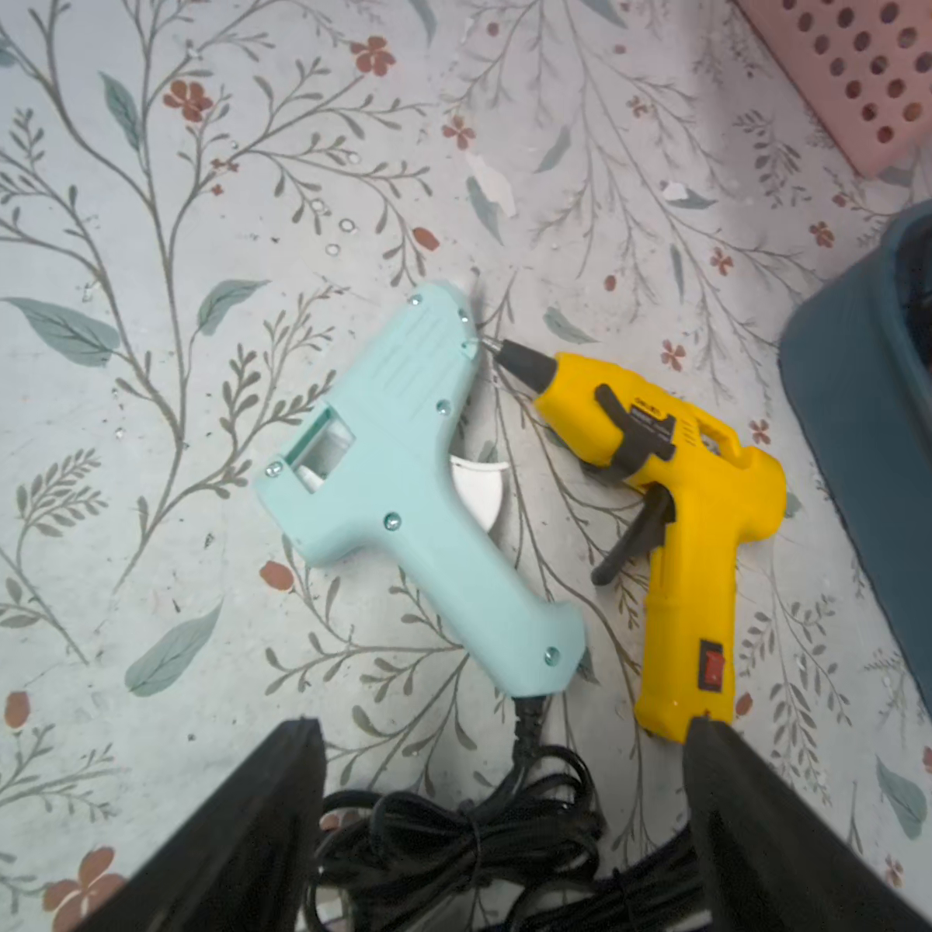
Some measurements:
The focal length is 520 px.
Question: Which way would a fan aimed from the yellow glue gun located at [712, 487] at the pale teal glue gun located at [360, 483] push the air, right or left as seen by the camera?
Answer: Left.

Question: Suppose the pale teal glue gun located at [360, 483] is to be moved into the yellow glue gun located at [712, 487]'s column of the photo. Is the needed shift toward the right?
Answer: Yes.

